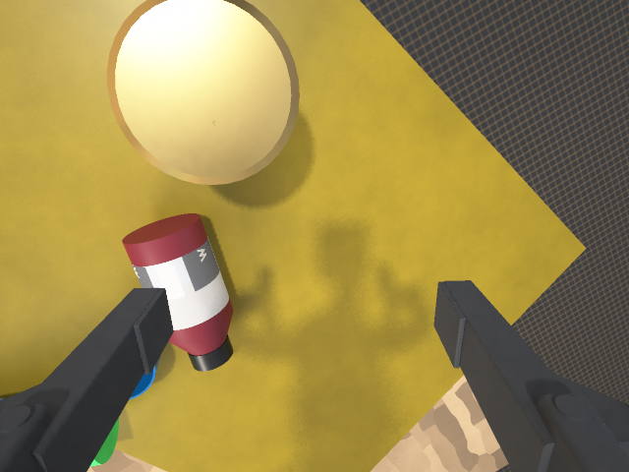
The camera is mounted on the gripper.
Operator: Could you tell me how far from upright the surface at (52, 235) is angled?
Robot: 90°
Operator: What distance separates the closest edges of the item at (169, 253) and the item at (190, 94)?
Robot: 3.7 cm
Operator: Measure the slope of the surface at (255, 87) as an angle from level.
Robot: 0°
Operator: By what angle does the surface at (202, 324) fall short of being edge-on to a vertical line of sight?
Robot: 72°
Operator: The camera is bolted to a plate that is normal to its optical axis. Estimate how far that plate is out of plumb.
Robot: 69°
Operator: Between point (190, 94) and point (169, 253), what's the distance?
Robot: 10.9 cm
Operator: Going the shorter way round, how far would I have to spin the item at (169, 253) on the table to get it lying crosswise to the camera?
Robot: 77°
